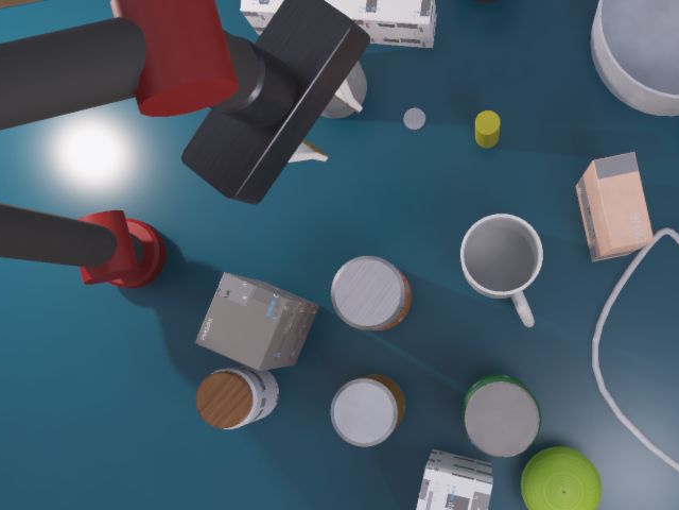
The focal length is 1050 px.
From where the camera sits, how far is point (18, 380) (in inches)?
47.17

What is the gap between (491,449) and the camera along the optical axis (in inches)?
38.64

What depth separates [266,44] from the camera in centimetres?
72.0

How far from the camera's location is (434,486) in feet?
3.18

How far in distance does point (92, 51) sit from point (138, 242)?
0.59 metres

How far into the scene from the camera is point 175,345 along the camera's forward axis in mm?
1177

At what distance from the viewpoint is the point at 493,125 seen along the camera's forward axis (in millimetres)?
1071

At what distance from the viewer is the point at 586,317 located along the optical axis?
1122mm

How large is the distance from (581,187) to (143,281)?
480mm

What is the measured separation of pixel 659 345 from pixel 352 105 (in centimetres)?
47.7

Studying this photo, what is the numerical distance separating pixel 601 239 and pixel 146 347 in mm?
511

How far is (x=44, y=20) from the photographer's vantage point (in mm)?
1227

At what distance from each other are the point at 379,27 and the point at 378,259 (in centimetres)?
25.1

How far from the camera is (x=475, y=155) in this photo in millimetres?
1150

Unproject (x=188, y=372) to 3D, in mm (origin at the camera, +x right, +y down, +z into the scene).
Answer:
(-169, 131, 1173)

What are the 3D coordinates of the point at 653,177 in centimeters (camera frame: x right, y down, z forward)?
(33.4, -8.2, 112.4)

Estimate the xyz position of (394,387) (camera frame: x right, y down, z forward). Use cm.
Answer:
(5.6, 13.6, 108.6)
